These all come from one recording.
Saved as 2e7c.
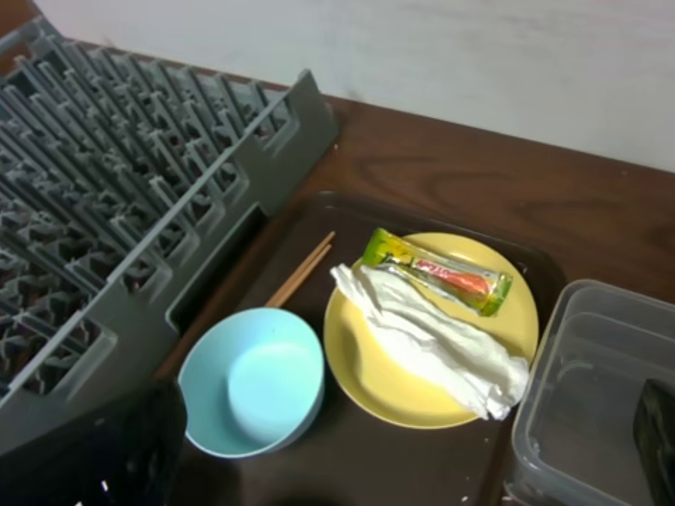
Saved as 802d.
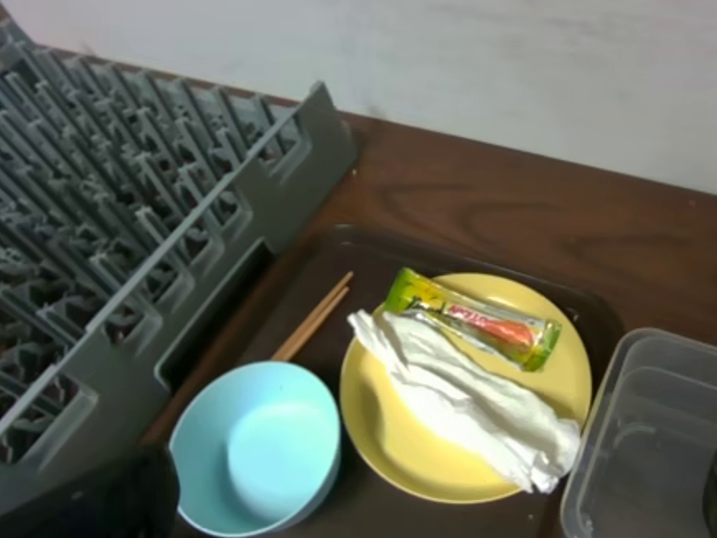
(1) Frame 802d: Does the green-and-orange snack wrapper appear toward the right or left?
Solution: right
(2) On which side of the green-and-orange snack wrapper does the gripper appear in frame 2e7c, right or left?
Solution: left
